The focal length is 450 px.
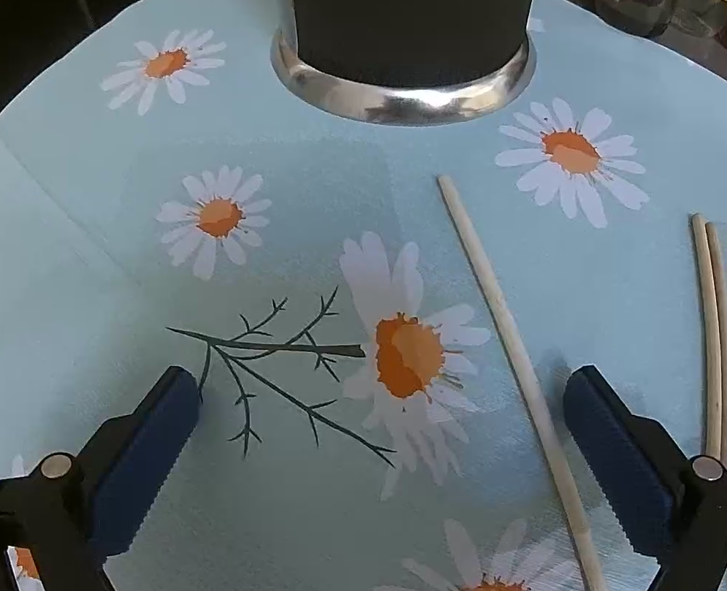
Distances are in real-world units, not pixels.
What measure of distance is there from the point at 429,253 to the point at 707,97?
0.587 feet

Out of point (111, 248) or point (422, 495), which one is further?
point (111, 248)

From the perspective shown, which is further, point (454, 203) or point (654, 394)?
point (454, 203)

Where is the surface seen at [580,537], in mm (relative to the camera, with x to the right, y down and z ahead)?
(56, 66, 97)

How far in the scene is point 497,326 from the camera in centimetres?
12.3

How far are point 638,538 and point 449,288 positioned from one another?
0.085m

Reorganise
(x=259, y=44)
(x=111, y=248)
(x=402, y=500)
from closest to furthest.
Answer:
(x=402, y=500) → (x=111, y=248) → (x=259, y=44)

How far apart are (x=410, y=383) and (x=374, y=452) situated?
0.021 meters

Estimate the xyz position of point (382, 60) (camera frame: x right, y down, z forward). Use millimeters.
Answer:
(6, -81, 141)

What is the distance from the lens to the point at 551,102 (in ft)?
0.523

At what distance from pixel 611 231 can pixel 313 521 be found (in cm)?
12.7

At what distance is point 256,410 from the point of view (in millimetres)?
116

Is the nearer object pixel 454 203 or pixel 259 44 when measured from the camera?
pixel 454 203

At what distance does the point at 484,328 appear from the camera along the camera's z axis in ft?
0.403

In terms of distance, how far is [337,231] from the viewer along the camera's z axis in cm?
13.7

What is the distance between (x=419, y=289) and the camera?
0.421 feet

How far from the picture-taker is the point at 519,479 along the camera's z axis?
10.5cm

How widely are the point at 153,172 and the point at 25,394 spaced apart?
93mm

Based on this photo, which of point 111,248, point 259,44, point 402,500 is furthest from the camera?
point 259,44

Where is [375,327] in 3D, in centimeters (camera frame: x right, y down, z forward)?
(0.3, 0.9, 12.4)

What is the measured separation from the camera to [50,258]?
13.7cm

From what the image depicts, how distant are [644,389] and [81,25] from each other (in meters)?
0.350

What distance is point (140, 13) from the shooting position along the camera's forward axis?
0.663 feet
